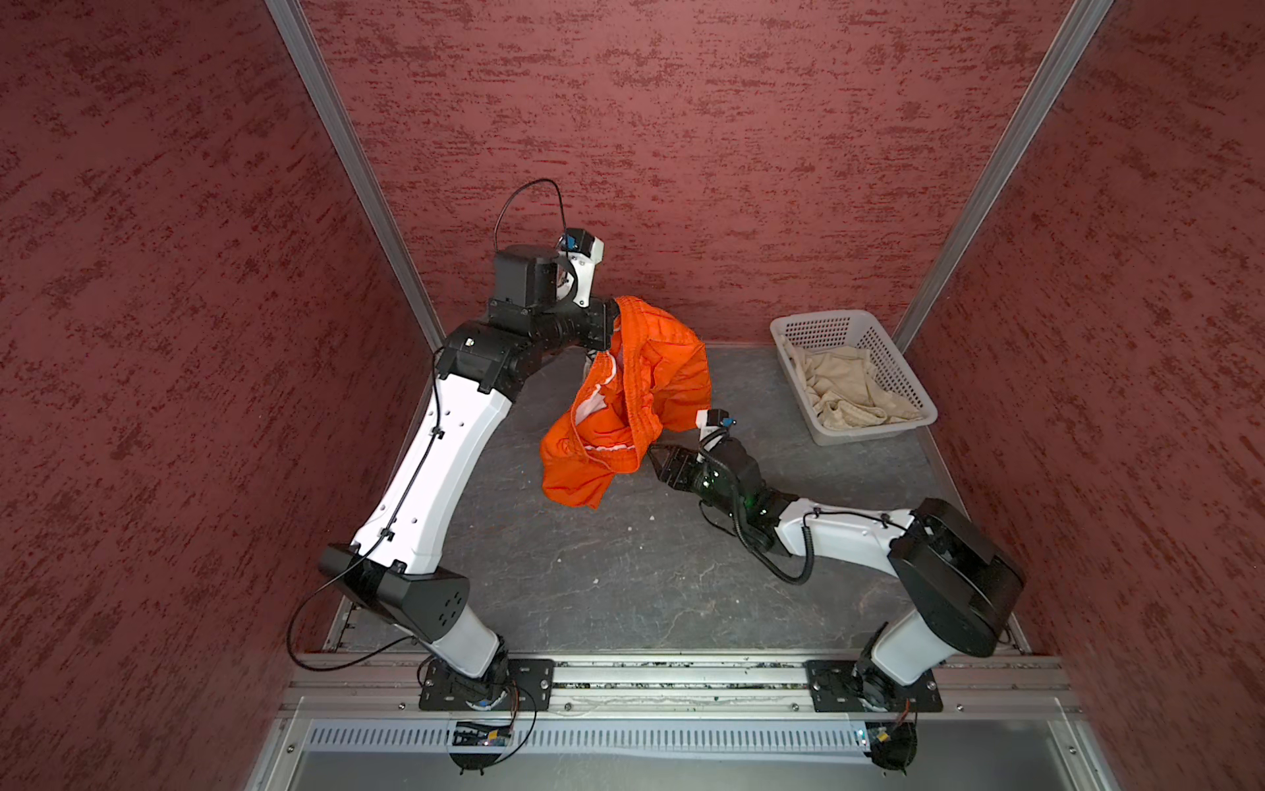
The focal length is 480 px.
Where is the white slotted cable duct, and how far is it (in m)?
(436, 739), 0.711 m
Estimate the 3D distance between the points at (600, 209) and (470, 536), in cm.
69.4
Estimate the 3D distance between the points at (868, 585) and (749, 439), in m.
0.358
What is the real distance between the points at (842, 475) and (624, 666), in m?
0.572
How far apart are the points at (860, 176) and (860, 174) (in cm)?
0.6
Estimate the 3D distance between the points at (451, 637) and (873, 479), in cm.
84.3
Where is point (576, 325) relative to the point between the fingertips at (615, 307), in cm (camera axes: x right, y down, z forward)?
-4.0, 4.2, -11.3
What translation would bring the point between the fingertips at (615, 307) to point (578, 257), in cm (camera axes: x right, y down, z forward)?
-3.9, -4.1, -11.4
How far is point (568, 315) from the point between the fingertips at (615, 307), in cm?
13.4
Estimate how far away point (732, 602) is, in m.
0.841
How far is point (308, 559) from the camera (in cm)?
79.1
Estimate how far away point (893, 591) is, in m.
0.860
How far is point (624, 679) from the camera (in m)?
0.773
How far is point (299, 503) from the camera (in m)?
0.770
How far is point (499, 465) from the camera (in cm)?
101.4
